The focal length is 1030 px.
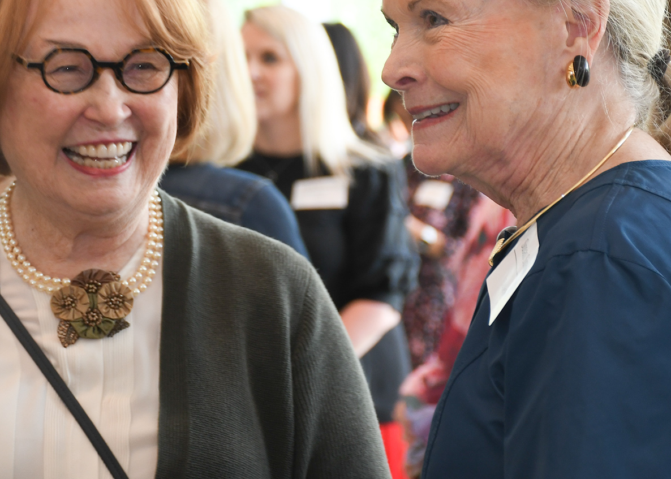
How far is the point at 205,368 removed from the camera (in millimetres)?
1581

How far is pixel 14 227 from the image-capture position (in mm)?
1734

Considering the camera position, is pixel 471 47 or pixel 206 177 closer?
pixel 471 47

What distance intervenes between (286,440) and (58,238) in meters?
0.51

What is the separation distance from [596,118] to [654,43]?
0.50 feet

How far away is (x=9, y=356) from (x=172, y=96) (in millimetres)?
501

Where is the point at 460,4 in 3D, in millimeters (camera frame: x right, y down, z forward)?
(159, -299, 1318)

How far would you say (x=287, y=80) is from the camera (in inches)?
158

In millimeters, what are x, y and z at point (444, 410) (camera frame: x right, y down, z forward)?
(137, 216, 1320)

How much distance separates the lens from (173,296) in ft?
5.35

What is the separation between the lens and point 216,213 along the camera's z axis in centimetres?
270

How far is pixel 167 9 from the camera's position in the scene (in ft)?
5.42

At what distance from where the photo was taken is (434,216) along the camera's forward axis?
4286 millimetres

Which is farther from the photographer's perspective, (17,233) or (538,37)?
(17,233)

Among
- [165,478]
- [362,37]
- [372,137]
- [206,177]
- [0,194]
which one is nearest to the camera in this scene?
[165,478]

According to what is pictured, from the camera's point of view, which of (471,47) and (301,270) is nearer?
(471,47)

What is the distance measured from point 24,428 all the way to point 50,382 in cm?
8

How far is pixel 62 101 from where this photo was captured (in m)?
1.63

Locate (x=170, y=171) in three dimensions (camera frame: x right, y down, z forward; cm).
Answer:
(-46, -19, 288)

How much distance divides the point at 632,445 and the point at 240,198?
174 centimetres

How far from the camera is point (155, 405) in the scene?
158cm

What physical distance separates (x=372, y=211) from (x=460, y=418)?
2456mm

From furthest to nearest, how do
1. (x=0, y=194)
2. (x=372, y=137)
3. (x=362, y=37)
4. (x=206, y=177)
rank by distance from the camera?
(x=362, y=37), (x=372, y=137), (x=206, y=177), (x=0, y=194)
